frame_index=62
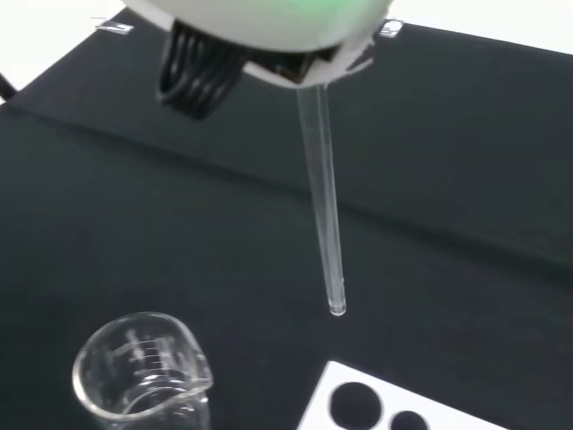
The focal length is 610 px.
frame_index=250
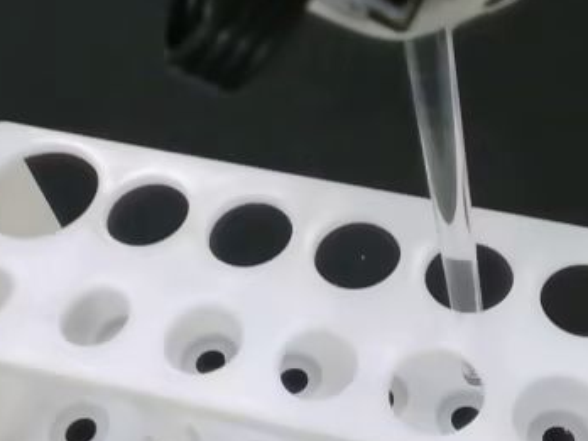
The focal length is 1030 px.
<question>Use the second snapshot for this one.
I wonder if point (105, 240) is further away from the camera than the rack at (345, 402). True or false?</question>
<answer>True.</answer>
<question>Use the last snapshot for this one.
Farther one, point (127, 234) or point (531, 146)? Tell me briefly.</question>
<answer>Probably point (531, 146).</answer>
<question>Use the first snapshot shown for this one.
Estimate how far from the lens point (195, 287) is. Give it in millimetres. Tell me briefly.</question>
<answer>Point (195, 287) sits about 506 mm away.</answer>
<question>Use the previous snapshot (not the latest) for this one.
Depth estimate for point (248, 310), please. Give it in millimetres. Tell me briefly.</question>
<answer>I'd say 489 mm.</answer>
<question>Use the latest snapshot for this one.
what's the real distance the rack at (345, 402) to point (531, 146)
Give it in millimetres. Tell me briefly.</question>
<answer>About 181 mm.</answer>
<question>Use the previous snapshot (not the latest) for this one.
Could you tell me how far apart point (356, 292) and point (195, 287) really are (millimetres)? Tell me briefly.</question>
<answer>Roughly 133 mm in a straight line.</answer>
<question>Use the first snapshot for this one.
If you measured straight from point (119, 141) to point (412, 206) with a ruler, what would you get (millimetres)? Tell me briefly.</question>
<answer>Estimated: 309 mm.</answer>
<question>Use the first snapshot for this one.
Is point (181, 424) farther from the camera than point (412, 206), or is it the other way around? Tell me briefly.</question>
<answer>Point (412, 206), it's more distant.</answer>
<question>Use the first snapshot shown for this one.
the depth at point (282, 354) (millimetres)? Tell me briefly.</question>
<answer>The depth is 462 mm.</answer>
